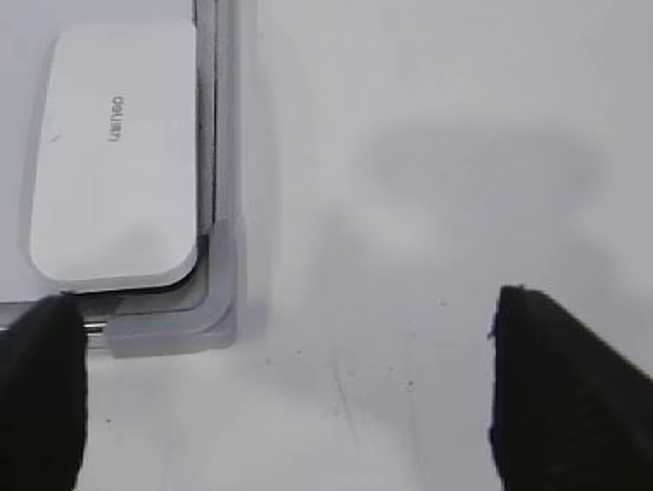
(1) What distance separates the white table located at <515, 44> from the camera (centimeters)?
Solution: 40.4 cm, roughly.
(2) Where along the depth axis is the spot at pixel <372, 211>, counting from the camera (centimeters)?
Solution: About 35.7 cm.
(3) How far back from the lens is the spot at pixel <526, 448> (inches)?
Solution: Looks like 4.3 in.
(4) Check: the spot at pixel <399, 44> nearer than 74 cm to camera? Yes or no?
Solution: yes
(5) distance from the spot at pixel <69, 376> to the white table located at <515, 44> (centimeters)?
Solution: It's about 33.7 cm.
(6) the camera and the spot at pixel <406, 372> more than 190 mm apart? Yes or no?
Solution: yes
